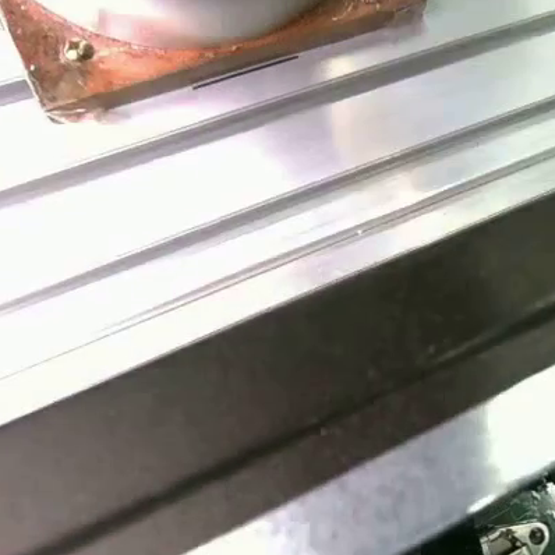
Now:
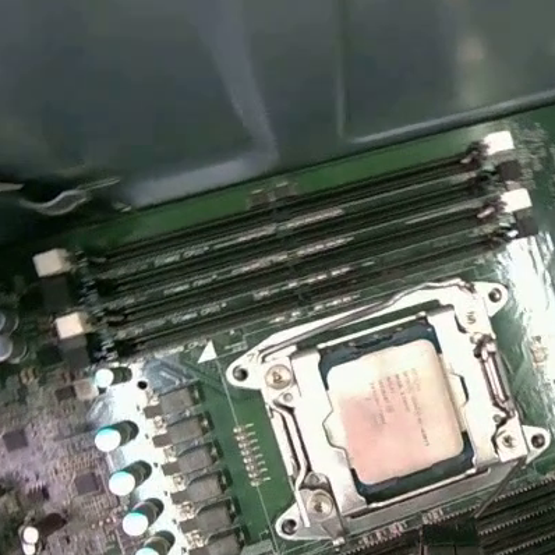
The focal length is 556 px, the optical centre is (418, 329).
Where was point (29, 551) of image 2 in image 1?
out of view
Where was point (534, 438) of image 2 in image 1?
out of view
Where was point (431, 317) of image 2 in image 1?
out of view
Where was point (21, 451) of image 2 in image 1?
out of view
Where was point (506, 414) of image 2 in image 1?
out of view
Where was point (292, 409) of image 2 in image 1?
out of view
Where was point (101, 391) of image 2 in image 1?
out of view
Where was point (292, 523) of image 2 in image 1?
out of view
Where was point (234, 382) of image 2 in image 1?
out of view
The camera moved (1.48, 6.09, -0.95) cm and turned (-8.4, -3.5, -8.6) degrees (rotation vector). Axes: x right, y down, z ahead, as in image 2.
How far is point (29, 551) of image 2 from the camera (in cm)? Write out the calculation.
Same point in image 1: out of view, so can't triangulate
Depth by eye: about 17.7 cm
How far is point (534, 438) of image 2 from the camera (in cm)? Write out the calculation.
Same point in image 1: out of view, so can't triangulate
Depth by eye: about 20.7 cm
